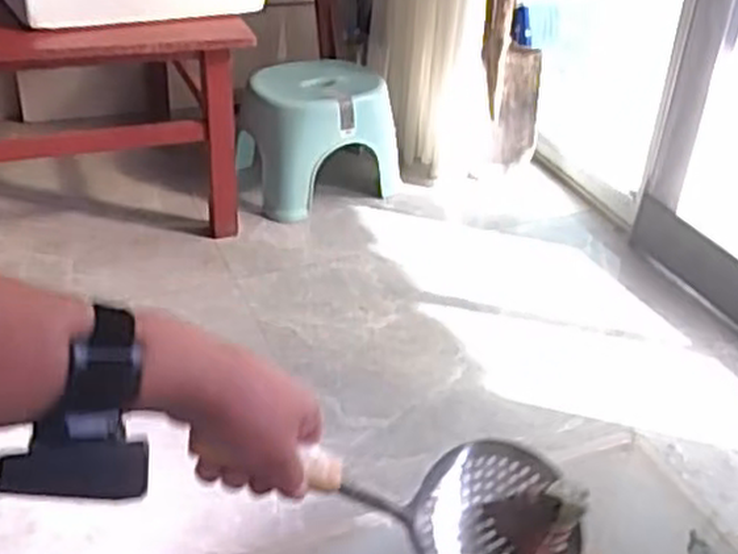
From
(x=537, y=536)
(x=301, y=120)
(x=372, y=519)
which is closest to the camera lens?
(x=537, y=536)

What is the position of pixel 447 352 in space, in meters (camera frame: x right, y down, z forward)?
(0.130, 0.123, 1.430)

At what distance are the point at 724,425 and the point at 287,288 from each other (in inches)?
31.42

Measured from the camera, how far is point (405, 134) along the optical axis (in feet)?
6.780

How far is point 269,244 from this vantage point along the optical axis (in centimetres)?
174.6

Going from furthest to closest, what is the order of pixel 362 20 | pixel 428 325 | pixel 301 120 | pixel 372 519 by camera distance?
1. pixel 362 20
2. pixel 301 120
3. pixel 428 325
4. pixel 372 519

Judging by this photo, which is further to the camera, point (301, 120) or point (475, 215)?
point (475, 215)

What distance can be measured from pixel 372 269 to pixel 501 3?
27.92 inches

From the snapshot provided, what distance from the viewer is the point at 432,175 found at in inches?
78.96

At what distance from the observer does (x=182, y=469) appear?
4.093 ft

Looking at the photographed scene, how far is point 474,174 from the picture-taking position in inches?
78.35

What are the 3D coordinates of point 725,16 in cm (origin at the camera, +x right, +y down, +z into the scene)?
(63.1, -46.2, 146.8)

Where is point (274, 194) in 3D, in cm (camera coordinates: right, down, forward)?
(-19.0, -16.8, 178.2)

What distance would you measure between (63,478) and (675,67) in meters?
1.425

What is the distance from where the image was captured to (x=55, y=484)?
1.521 ft

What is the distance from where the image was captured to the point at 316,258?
5.418 ft

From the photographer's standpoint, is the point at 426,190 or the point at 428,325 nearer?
the point at 428,325

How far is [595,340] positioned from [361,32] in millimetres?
1157

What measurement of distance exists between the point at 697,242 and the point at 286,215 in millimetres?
816

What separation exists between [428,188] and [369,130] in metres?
0.256

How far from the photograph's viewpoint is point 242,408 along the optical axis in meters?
0.499

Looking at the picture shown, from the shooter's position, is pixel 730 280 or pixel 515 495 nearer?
pixel 515 495

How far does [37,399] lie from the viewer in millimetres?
437
